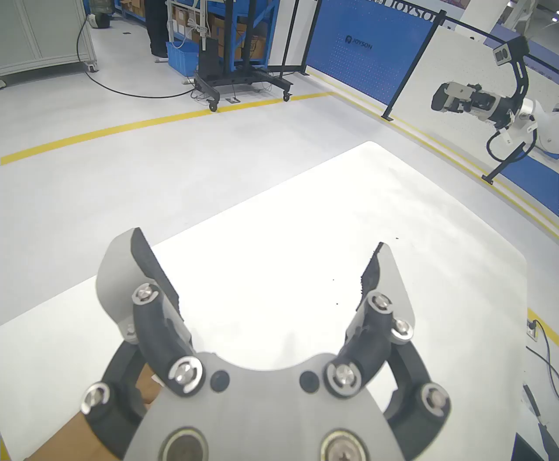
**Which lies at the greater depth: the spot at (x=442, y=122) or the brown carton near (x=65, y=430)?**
spot at (x=442, y=122)

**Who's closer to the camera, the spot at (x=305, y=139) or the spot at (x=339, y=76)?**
spot at (x=305, y=139)

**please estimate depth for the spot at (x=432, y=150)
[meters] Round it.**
2.5

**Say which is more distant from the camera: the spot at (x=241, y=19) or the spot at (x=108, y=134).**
spot at (x=241, y=19)

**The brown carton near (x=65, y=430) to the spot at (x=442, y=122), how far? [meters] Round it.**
3.5

